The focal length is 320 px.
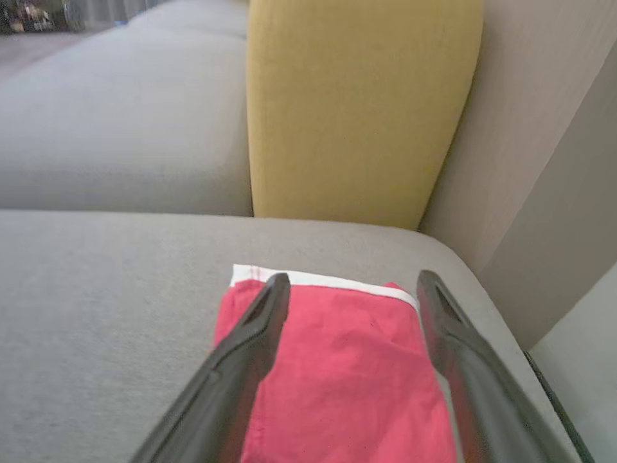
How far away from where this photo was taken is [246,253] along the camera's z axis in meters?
0.36

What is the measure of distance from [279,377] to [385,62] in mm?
384

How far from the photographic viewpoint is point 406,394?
0.21 meters

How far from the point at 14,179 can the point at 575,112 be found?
0.75 meters

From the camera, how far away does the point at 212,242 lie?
36.4cm

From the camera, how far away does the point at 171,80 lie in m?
0.82

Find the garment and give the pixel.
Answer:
[341, 367]

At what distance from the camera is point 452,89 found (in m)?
0.43

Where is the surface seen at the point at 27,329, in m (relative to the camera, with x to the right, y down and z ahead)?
(-0.212, 0.075, 0.253)

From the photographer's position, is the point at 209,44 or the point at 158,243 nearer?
the point at 158,243

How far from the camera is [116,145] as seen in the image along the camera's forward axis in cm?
56.3

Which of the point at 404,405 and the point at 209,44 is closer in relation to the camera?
the point at 404,405

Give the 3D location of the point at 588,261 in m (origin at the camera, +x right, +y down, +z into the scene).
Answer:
(0.442, 0.045, 0.441)

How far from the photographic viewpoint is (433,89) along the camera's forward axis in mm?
424

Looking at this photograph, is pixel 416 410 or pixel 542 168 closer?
pixel 416 410

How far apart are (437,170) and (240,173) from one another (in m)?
0.35

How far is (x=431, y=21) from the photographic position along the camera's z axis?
14.97 inches

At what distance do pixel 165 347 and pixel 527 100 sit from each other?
46.5 cm
